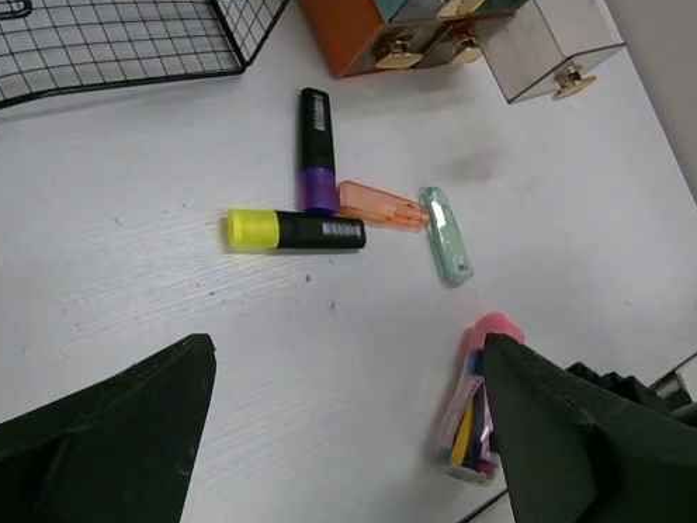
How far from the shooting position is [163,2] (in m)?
0.408

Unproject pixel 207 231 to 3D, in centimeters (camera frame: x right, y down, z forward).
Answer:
(-9.4, -2.0, 37.3)

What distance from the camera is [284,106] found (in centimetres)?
43.4

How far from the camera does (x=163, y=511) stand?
4.41 inches

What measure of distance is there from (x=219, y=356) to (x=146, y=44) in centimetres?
22.4

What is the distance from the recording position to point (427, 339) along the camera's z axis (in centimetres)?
43.1

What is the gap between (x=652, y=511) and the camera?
59 mm

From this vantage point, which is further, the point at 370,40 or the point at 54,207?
the point at 370,40

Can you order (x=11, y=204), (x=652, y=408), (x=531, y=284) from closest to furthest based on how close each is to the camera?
(x=652, y=408) < (x=11, y=204) < (x=531, y=284)

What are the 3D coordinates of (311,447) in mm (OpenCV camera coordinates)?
(-25, 124, 361)

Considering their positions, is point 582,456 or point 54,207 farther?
point 54,207

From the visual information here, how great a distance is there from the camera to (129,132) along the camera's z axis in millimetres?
369

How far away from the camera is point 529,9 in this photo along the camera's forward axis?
39.5cm

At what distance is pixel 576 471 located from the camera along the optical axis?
0.081 meters

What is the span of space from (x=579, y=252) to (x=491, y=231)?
0.118m

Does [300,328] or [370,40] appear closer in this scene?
[300,328]

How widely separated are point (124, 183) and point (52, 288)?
8.0cm

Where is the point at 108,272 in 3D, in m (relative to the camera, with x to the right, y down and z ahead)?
(-0.145, 0.007, 0.336)

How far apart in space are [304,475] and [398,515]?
77 mm

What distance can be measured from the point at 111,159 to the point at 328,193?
0.146 meters

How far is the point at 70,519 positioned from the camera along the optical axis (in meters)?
0.078

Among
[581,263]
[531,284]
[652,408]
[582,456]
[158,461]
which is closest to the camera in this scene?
[582,456]

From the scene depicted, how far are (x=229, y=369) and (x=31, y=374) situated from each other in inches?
4.32
